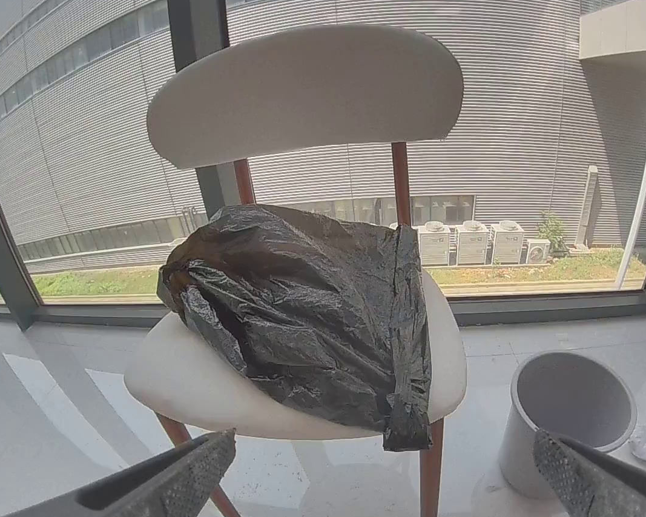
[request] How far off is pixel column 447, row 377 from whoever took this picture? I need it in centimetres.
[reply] It's roughly 27 centimetres from the lens.
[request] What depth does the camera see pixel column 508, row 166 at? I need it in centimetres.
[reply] The camera is 78 centimetres from pixel column 508, row 166.
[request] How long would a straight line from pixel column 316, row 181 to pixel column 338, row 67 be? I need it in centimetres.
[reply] The distance is about 54 centimetres.
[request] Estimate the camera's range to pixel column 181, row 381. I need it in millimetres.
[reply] 303 millimetres from the camera.
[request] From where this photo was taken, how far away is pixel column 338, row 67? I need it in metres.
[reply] Roughly 0.38 metres.
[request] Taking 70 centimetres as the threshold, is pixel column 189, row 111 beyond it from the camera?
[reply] no
